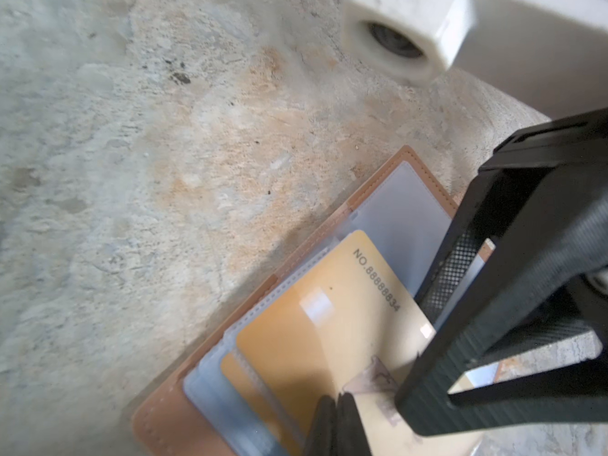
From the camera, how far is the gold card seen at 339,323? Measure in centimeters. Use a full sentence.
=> In this image, the depth of the gold card seen at 339,323 is roughly 10.3 centimeters.
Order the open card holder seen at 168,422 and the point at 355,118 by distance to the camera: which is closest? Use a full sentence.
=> Of the two, the open card holder seen at 168,422 and the point at 355,118, the one nearest the camera is the open card holder seen at 168,422.
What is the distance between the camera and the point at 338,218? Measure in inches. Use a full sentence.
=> The point at 338,218 has a depth from the camera of 5.4 inches.
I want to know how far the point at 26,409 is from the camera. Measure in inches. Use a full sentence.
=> Measured from the camera, the point at 26,409 is 3.3 inches away.
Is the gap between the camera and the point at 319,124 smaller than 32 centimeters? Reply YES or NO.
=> YES
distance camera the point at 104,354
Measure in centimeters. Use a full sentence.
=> Measured from the camera, the point at 104,354 is 9.2 centimeters away.
